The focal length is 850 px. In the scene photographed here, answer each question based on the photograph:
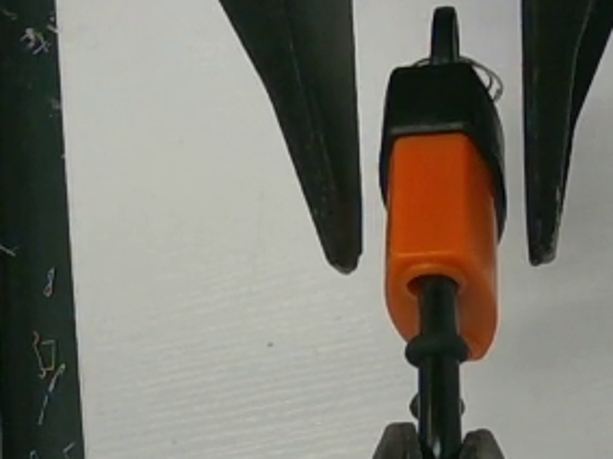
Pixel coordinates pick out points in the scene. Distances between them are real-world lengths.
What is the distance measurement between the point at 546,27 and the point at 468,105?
0.020 metres

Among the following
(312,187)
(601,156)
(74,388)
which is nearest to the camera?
(312,187)

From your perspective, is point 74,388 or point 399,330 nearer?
point 399,330

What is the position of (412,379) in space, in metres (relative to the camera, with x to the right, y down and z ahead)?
(0.041, 0.058, 0.321)

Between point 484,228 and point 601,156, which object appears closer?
point 484,228

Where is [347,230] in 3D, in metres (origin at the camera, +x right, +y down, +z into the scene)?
(0.009, 0.000, 0.175)

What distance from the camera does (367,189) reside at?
14.18 inches

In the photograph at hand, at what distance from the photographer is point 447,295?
142 millimetres

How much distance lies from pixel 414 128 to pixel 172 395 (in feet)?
0.708

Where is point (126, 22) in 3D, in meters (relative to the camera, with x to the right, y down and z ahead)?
(-0.080, -0.093, 0.424)

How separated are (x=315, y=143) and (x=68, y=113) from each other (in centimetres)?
26.8

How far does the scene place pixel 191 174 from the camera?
1.252 ft

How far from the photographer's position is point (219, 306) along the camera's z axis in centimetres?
35.2

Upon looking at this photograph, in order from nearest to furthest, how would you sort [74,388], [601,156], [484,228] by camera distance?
[484,228]
[601,156]
[74,388]

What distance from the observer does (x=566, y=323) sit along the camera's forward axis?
317 millimetres

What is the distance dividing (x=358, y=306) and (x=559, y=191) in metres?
0.184

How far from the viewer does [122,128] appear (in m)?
0.400

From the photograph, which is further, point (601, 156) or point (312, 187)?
point (601, 156)

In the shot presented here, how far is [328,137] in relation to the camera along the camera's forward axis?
0.167 metres

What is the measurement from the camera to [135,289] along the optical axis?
14.33 inches

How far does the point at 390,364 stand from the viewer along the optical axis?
325 millimetres

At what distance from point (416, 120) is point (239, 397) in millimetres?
203

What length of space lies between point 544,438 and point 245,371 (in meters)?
0.119
